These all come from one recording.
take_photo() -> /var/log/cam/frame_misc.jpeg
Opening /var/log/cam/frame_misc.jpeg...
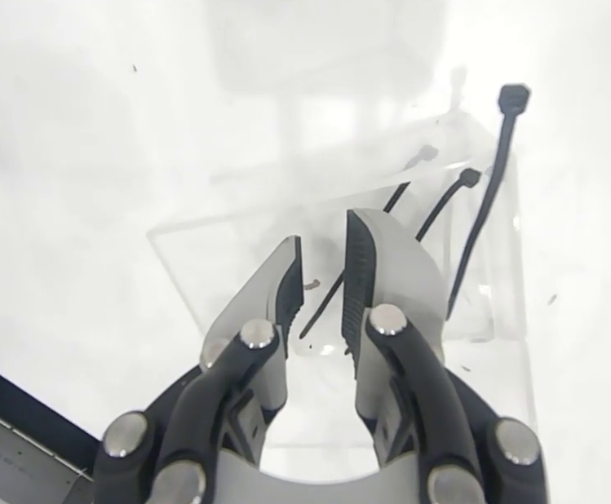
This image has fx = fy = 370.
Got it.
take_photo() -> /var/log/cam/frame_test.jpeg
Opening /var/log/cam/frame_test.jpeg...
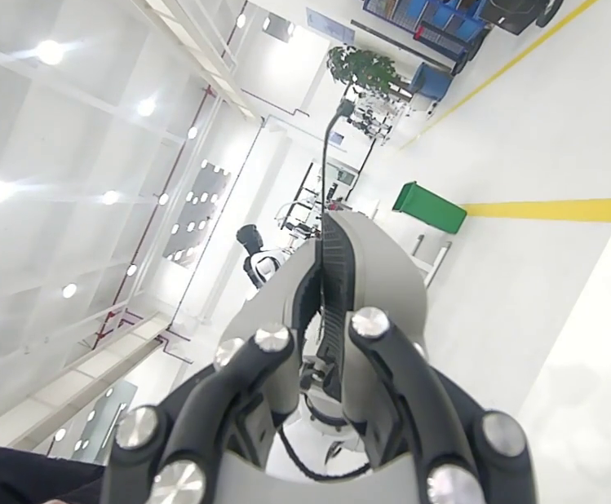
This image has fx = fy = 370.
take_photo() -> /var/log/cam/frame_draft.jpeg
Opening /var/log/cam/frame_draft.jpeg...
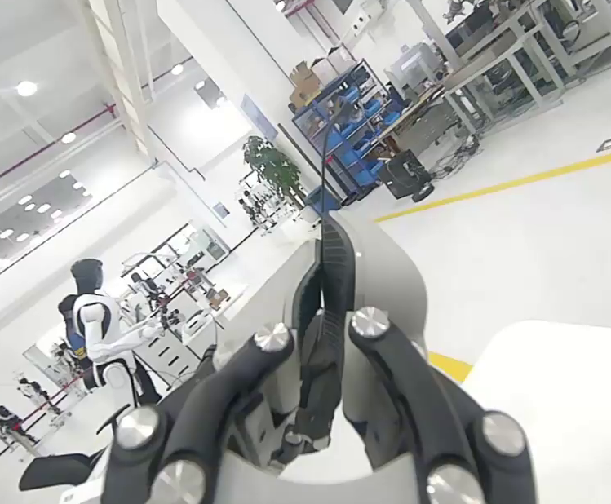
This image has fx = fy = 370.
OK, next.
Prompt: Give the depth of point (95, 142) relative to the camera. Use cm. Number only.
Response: 686.8

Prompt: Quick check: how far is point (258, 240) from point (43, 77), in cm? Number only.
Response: 405.8

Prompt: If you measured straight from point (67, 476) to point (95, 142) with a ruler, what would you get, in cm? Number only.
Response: 644.3

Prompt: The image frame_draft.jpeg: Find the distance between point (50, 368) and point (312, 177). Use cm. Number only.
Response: 507.2

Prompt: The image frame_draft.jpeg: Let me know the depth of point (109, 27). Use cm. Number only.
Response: 518.0

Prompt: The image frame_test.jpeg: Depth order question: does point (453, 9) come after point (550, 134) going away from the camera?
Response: Yep.

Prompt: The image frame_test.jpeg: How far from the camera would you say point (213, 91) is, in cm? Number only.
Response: 756.8

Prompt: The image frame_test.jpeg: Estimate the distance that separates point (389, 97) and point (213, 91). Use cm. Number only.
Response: 393.1

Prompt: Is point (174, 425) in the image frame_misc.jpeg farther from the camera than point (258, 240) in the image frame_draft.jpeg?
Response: Nope.

